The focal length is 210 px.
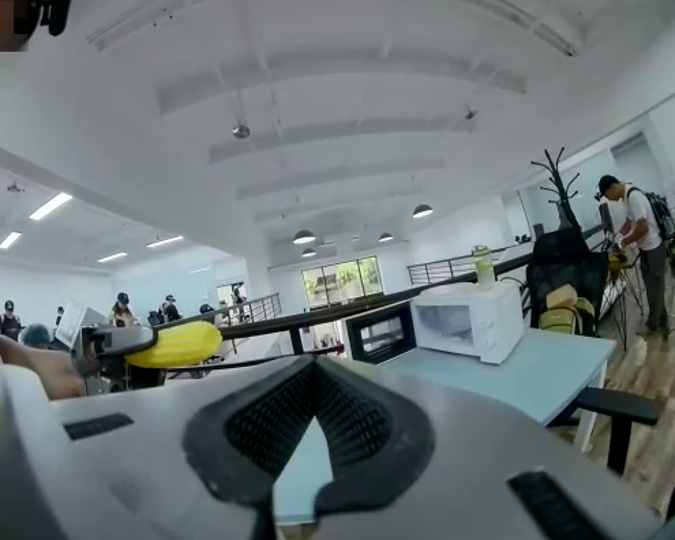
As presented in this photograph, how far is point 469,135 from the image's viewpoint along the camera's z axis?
3.795 meters

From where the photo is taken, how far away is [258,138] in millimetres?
2859

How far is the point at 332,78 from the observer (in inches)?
80.53

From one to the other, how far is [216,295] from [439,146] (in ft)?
22.820

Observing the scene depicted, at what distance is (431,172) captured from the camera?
201.91 inches

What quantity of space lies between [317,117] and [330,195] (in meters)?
2.719

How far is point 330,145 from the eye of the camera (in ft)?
11.477

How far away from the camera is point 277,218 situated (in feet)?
19.384

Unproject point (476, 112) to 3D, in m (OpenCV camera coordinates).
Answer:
(1.926, -2.049, 2.052)

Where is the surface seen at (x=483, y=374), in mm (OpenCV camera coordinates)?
(490, 354, 589)

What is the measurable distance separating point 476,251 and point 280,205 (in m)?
5.320

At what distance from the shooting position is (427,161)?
474.2cm

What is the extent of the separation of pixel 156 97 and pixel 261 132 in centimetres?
165.3

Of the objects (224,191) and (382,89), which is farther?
(224,191)

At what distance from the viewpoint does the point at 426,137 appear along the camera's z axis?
371.1 centimetres

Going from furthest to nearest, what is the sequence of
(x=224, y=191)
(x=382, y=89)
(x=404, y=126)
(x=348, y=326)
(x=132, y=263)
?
(x=132, y=263) → (x=224, y=191) → (x=404, y=126) → (x=382, y=89) → (x=348, y=326)

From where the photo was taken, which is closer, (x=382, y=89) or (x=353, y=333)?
(x=353, y=333)

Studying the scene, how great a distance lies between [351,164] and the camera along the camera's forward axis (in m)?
4.376

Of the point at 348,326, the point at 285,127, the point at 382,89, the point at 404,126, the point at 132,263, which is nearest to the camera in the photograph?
the point at 348,326

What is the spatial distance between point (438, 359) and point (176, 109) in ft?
11.491

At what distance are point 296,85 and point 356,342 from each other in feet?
9.818

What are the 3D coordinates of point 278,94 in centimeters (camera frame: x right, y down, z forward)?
(-74.5, -233.0, 211.6)

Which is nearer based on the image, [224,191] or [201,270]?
[224,191]
